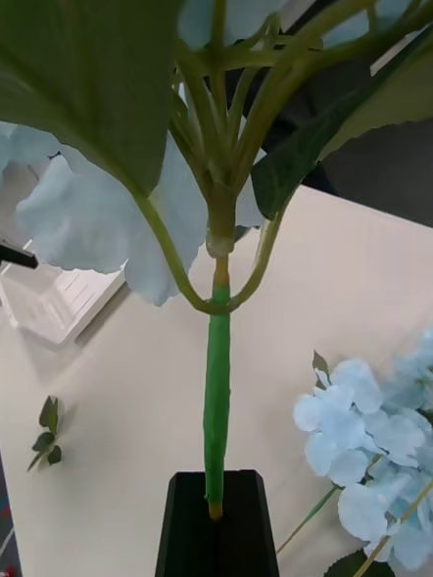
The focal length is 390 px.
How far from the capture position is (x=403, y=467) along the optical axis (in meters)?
0.319

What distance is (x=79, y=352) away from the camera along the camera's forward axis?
0.735m

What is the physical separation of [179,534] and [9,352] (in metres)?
0.937

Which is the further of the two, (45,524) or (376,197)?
(376,197)

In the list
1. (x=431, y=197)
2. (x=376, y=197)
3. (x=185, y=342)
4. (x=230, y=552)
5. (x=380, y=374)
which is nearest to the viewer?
(x=230, y=552)

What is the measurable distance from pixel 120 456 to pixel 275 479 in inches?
9.69

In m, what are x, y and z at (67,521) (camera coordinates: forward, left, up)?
(0.543, 0.216, -0.337)

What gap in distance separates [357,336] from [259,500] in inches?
16.03

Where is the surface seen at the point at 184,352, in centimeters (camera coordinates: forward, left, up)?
(59.3, 4.9, -9.8)

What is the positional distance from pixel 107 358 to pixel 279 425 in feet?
1.169

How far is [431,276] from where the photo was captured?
1.486 ft

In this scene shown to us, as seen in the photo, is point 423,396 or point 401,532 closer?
point 401,532

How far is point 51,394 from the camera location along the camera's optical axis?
71.3 centimetres

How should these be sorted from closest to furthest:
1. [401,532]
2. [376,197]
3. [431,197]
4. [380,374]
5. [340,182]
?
1. [401,532]
2. [380,374]
3. [431,197]
4. [376,197]
5. [340,182]

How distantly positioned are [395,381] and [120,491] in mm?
389

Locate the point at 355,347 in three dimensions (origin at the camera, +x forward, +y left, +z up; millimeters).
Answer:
(457, -163, -69)

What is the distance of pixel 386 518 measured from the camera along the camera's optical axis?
29.6cm

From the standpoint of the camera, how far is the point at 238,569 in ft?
0.233

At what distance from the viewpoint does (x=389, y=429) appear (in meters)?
0.319

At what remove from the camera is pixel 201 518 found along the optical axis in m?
0.082

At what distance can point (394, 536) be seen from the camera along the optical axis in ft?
0.982

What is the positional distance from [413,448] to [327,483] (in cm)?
12.6

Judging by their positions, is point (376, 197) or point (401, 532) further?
point (376, 197)
